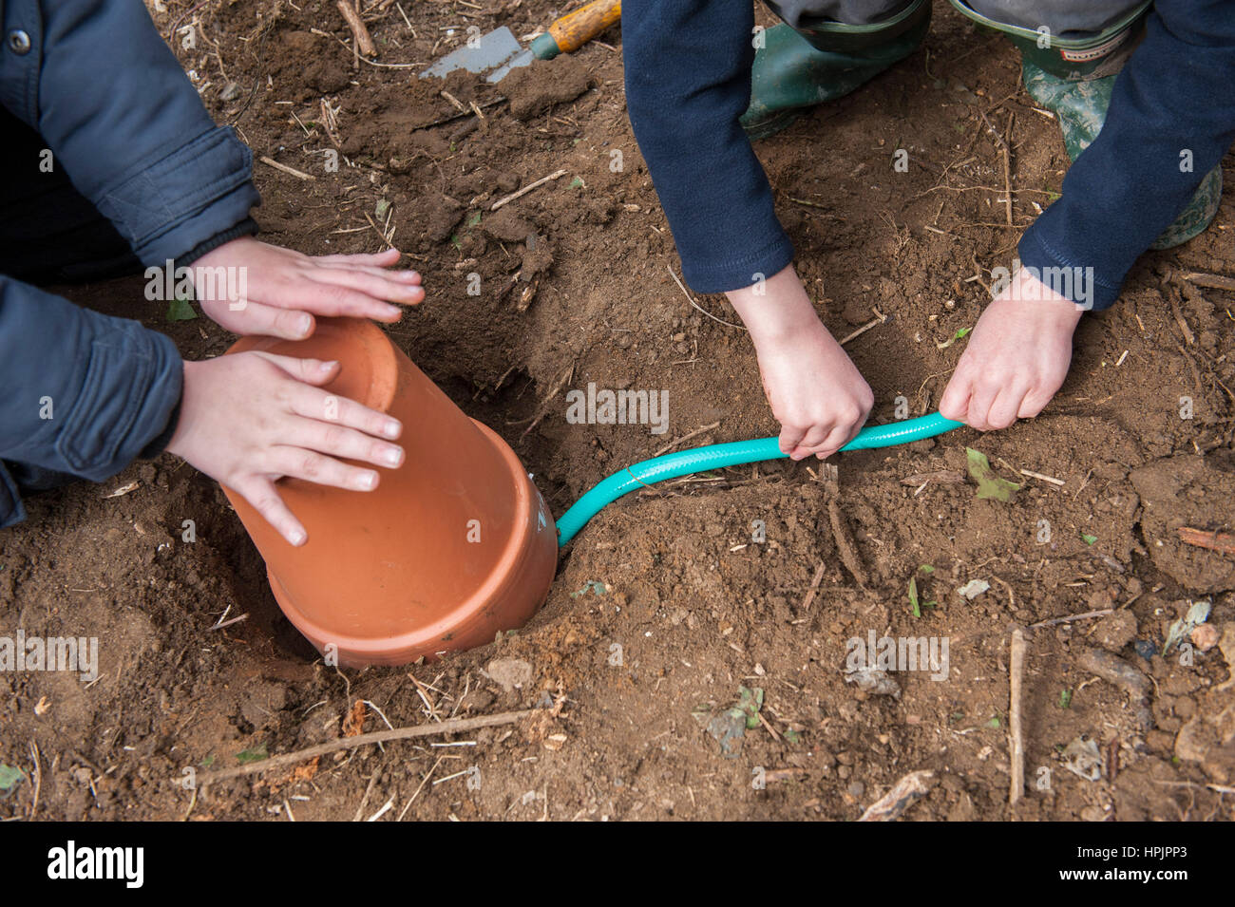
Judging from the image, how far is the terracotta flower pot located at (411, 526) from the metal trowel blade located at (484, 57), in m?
0.485
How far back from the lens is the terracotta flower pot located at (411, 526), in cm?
67.5
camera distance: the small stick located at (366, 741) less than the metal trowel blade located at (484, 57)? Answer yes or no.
Yes.
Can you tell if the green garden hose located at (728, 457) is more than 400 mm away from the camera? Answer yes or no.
Yes.
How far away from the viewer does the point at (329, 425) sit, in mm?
608
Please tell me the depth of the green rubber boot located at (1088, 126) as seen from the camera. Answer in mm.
822
